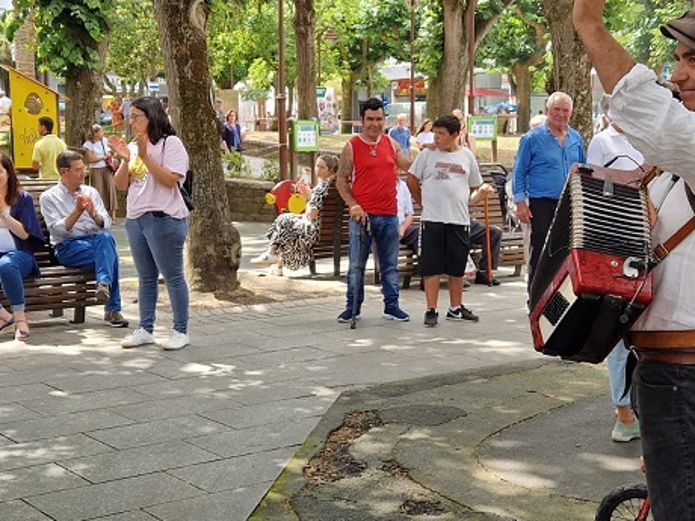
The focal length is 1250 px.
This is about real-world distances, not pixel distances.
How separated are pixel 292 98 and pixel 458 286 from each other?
4045cm

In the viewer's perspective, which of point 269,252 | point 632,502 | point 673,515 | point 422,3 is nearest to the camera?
point 673,515

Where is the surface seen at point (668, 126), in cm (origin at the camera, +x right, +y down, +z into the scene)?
(74, -31, 288)

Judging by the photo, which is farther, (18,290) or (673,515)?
(18,290)

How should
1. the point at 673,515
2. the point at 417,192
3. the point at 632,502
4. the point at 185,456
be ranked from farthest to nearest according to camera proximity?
the point at 417,192
the point at 185,456
the point at 632,502
the point at 673,515

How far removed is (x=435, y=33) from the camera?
3029cm

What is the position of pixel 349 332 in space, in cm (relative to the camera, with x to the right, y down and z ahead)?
(2, 56, 975)

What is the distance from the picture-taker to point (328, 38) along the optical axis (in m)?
45.0

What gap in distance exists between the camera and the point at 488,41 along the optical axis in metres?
43.2

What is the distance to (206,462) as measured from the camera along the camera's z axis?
6027 millimetres

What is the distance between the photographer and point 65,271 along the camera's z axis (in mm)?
10040

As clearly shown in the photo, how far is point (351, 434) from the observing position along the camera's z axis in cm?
659

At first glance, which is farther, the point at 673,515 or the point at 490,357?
the point at 490,357

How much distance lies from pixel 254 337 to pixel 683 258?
6.65m

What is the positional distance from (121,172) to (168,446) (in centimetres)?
357

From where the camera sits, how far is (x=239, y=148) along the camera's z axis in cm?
3048

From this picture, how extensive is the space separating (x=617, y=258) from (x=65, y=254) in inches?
303

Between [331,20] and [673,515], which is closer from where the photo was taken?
[673,515]

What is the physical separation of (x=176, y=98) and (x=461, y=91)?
47.8 ft

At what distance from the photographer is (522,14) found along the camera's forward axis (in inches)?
1527

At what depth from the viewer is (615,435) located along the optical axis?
6360mm

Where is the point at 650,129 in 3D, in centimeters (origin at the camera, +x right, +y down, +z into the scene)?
(70, -30, 288)

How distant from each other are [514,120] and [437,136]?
4241cm
